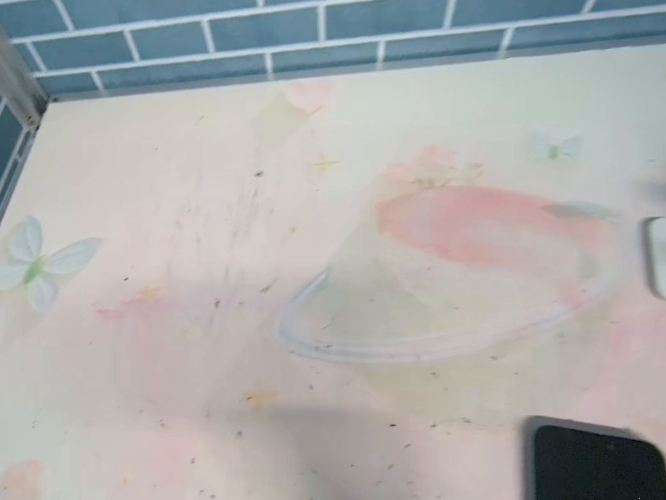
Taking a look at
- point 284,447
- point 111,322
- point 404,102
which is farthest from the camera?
point 404,102

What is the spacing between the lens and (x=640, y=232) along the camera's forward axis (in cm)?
38.6

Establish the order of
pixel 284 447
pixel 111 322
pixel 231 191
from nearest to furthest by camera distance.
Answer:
pixel 284 447 < pixel 111 322 < pixel 231 191

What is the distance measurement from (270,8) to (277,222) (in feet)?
0.761

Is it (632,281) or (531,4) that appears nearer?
(632,281)

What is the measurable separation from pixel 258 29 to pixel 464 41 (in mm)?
222

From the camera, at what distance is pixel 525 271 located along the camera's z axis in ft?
1.207

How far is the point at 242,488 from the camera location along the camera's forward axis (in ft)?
0.901

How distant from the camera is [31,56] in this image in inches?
19.89

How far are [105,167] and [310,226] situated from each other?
0.239 metres

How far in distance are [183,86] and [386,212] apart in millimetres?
306

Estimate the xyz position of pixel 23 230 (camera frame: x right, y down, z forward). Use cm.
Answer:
(-32.1, -2.1, 40.0)

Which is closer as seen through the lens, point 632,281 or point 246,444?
point 246,444

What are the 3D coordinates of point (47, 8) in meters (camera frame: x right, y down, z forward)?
(-0.320, -0.251, 0.466)

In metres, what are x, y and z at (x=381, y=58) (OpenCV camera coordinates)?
(0.047, -0.197, 0.542)

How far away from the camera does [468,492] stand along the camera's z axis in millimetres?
279

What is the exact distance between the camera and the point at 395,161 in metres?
0.434

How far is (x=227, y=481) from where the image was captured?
0.276 meters

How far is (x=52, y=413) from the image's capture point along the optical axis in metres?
0.300

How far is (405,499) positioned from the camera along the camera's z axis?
275 mm

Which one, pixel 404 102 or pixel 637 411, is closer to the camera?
pixel 637 411

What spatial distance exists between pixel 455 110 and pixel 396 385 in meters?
0.268

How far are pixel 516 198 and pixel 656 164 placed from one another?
0.363 ft
